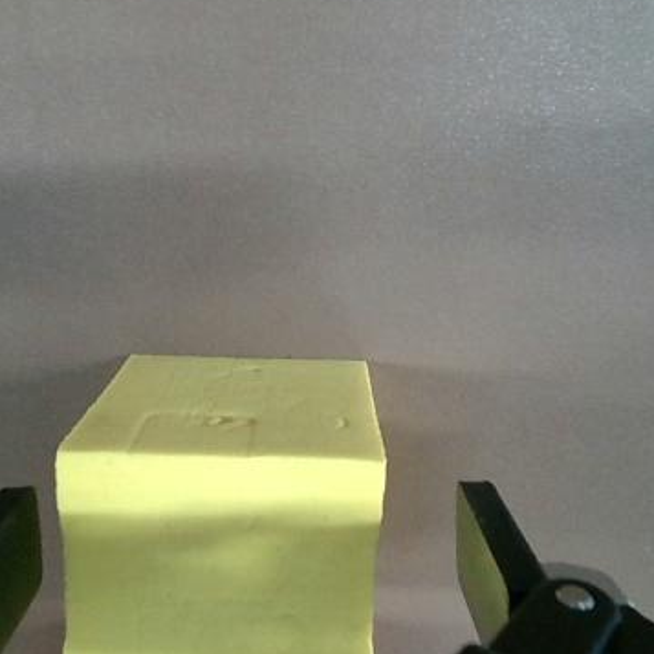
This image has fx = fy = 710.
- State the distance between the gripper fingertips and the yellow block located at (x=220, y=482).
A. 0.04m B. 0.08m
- A
